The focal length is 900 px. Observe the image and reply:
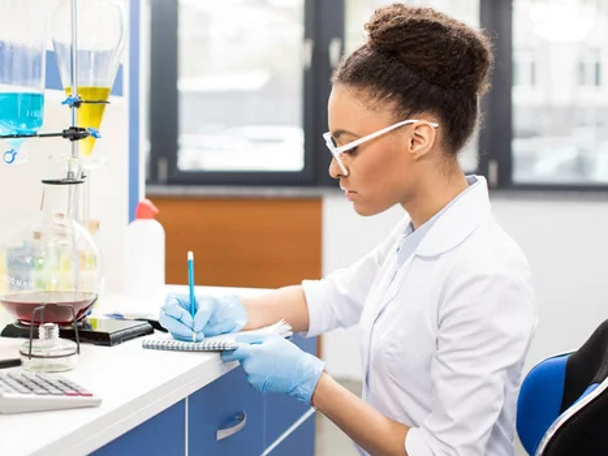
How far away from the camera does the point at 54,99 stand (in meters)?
1.79

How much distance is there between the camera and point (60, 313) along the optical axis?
4.22 ft

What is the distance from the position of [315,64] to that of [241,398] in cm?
280

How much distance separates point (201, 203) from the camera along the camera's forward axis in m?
4.13

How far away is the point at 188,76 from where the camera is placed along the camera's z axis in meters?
4.21

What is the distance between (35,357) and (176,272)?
2.94 m

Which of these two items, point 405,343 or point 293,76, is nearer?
point 405,343

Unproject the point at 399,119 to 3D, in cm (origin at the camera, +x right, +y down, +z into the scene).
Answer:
(15, -17, 141)

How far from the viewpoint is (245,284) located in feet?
13.5

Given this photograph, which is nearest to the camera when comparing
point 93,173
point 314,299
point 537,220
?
point 314,299

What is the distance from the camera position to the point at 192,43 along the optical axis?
4.19 m

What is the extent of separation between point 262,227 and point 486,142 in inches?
41.6

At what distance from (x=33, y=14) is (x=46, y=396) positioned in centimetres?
93

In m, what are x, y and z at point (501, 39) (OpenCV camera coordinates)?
(0.86, -0.81, 3.95)

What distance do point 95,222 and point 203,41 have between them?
2.33m

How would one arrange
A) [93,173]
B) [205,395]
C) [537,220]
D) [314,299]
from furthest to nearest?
[537,220]
[93,173]
[314,299]
[205,395]

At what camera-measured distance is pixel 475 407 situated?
1258 mm

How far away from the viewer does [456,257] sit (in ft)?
4.47

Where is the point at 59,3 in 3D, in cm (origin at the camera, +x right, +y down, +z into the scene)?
(-47, -43, 172)

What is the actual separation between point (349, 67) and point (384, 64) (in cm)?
6

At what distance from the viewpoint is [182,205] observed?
4.15m

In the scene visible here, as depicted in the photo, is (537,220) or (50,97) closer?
(50,97)

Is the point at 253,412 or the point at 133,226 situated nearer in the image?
the point at 253,412
